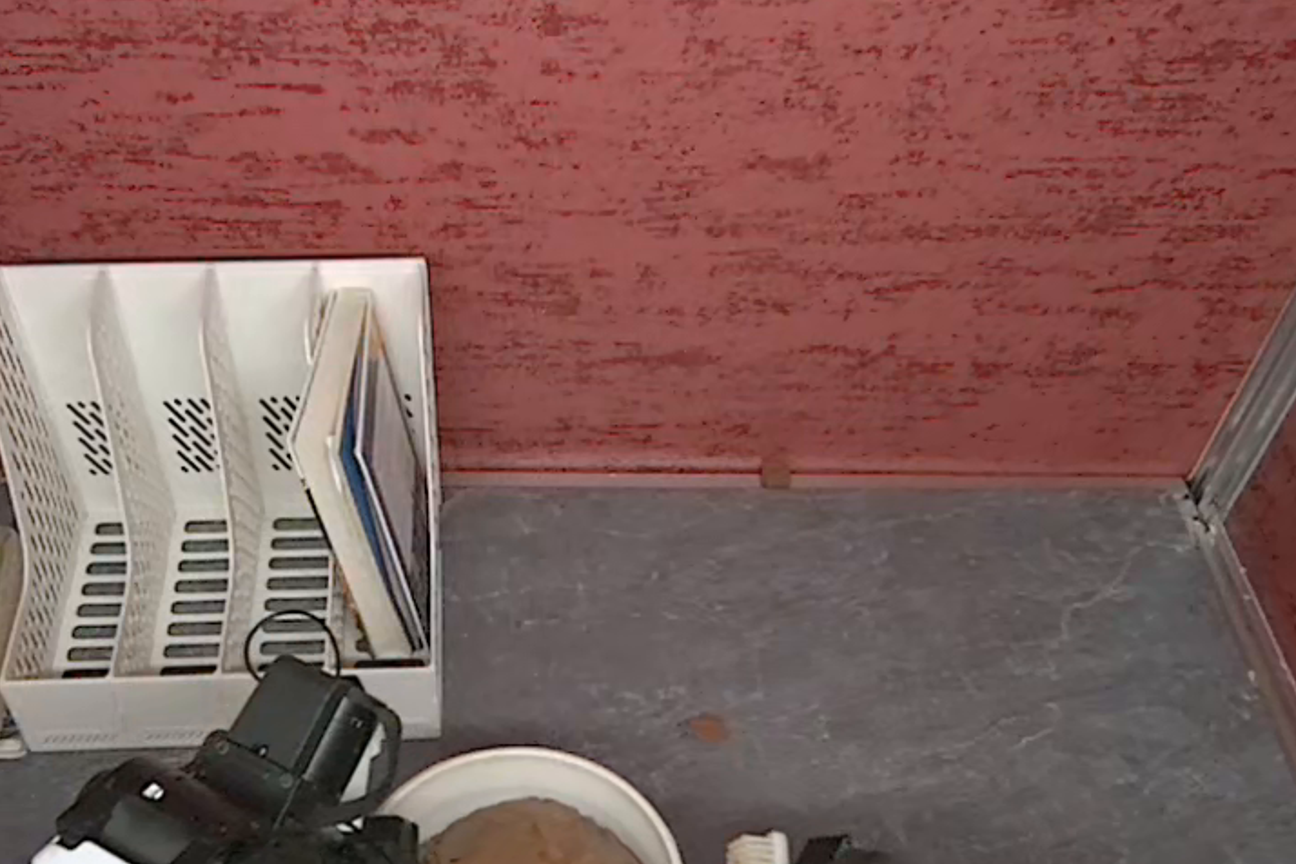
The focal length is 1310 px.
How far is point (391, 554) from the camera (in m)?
0.991
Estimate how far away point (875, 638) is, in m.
1.130
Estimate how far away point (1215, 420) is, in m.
1.219
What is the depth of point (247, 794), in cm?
61.6
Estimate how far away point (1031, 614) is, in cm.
115.0
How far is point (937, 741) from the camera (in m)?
1.061
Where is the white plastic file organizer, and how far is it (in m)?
(158, 545), 1.176 m
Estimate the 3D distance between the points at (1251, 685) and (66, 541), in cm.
102.6
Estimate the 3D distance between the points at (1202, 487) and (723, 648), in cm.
52.2
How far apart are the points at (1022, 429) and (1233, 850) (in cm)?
42.4
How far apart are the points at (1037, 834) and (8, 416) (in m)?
0.852
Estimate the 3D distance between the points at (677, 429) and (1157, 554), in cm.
44.8
